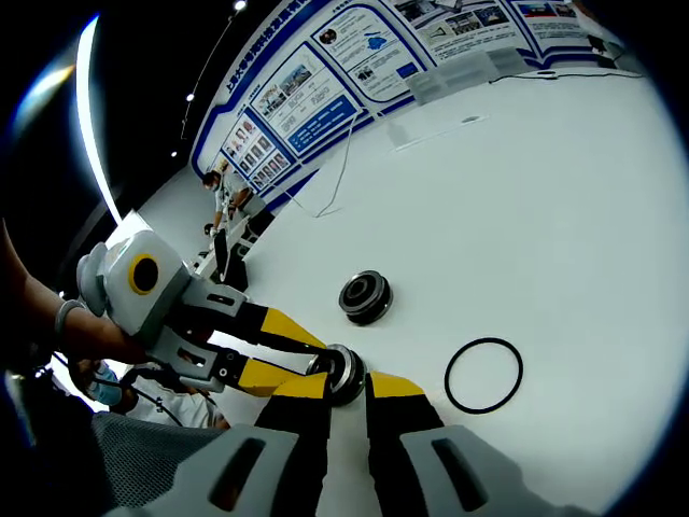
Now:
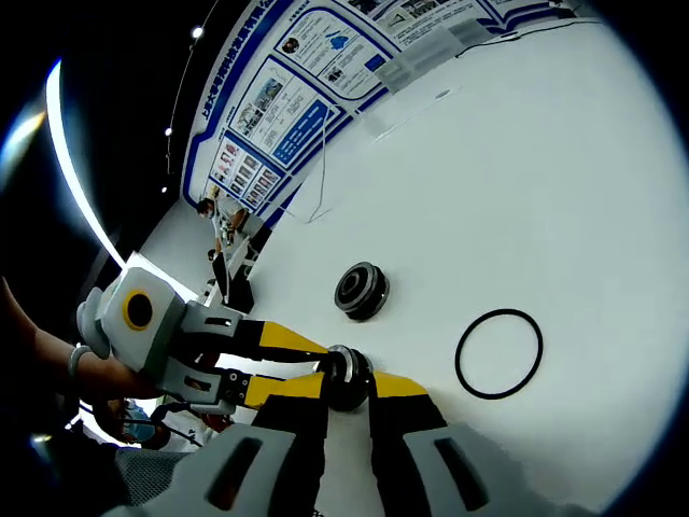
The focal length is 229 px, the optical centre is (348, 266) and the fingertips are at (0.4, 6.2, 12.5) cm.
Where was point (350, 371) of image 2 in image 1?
[348, 371]
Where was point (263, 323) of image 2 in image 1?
[266, 309]
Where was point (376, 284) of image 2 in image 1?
[382, 294]
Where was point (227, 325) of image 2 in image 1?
[230, 305]
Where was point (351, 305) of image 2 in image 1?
[355, 309]
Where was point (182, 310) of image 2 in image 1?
[186, 282]
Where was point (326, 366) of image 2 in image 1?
[324, 362]
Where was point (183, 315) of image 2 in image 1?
[186, 286]
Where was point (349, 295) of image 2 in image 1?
[354, 300]
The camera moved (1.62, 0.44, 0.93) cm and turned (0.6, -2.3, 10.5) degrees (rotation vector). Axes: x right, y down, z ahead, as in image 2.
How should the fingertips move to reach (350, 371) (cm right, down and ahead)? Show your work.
Same point in image 1: (348, 371)
Lens distortion: small
With the camera's turn undone = (348, 371) rotated by (-0.6, 2.3, -10.5) degrees = (377, 372)
Shift in x = 377 - 350 = 27 px
Pixels from centre = 377 - 348 = 29 px
Depth = (focal length × move right - pixels from centre × move ahead) / shift = (229 × 1.62 - 29 × 0.93) / 27 = (370.98 - 26.97) / 27 = 344.01 / 27 = 12.7 cm
Right of the camera ≈ 0.1 cm
Down from the camera ≈ 6.4 cm
Offset = (right, down, depth) - fingertips = (0.1, 6.4, 12.7) - (0.4, 6.2, 12.5) = (-0.3, 0.2, 0.2) cm
Between the fingers? yes
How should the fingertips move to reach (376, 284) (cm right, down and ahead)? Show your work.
Same point in image 1: (382, 294)
Lens distortion: small
With the camera's turn undone = (382, 294) rotated by (-0.6, 2.3, -10.5) degrees = (396, 289)
Shift in x = 396 - 376 = 20 px
Pixels from centre = 396 - 348 = 48 px
Depth = (focal length × move right - pixels from centre × move ahead) / shift = (229 × 1.62 - 48 × 0.93) / 20 = (370.98 - 44.64) / 20 = 326.34 / 20 = 16.3 cm
Right of the camera = (x - centre x) × depth / focal length = (376 - 348) × 16.3 / 229 = 2.0 cm
Down from the camera = (y - centre y) × depth / focal length = (284 - 266) × 16.3 / 229 = 1.3 cm
Offset = (right, down, depth) - fingertips = (2.0, 1.3, 16.3) - (0.4, 6.2, 12.5) = (1.6, -4.9, 3.8) cm
Between the fingers? no
